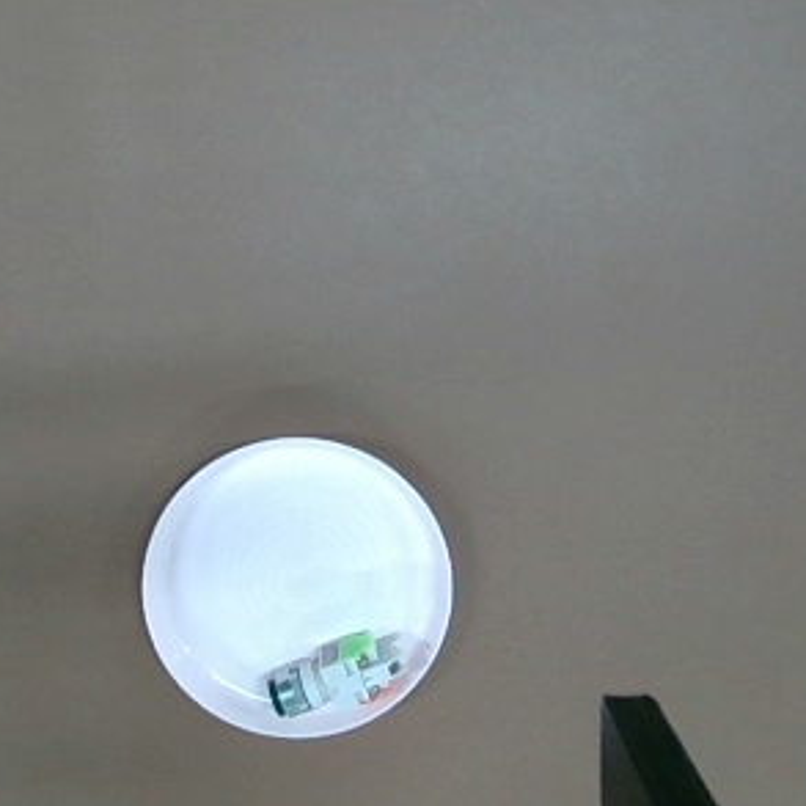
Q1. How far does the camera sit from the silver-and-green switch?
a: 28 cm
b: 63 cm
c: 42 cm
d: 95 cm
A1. b

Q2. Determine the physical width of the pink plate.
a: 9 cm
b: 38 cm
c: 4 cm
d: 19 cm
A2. d

